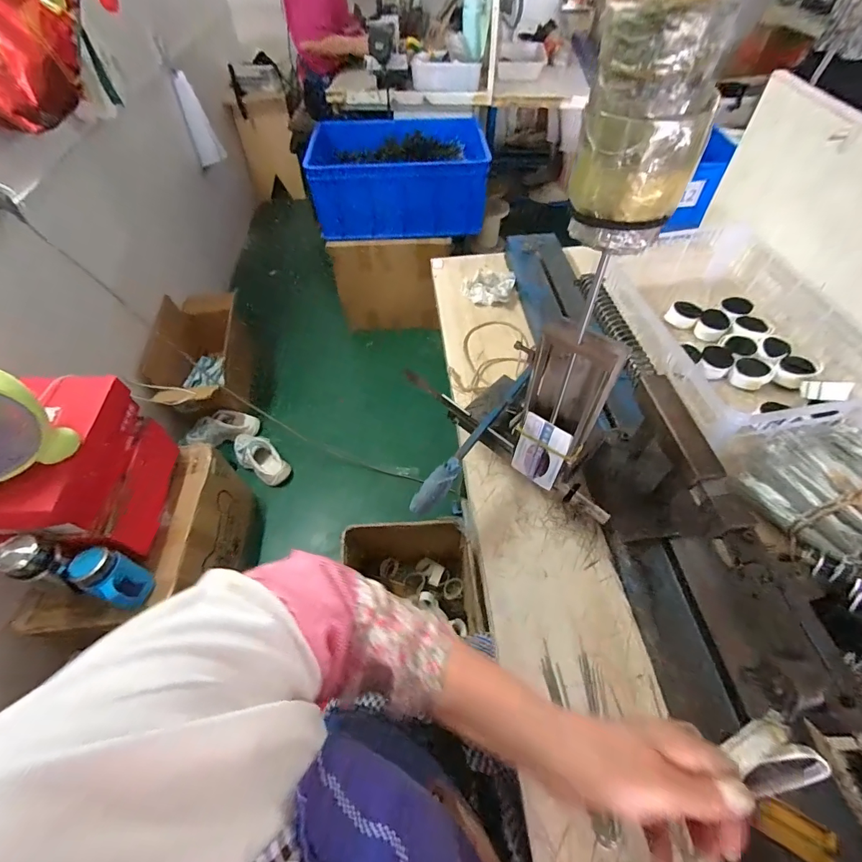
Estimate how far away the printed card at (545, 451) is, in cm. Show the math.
Endpoints: (551, 423), (525, 477)
True span: about 6.7 cm
Span in pixels = sqrt((551 - 525)^2 + (477 - 423)^2) = 60 px
Focal length: about 400 px
Distance from the camera = focal length * true span / span in pixels = 400 * 6.7 / 60 = 44.7 cm
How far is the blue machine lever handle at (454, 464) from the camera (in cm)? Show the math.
Endpoints: (530, 377), (409, 510)
True span: about 23.2 cm
Span in pixels = sqrt((530 - 409)^2 + (510 - 377)^2) = 180 px
Distance from the camera = focal length * true span / span in pixels = 400 * 23.2 / 180 = 51.6 cm
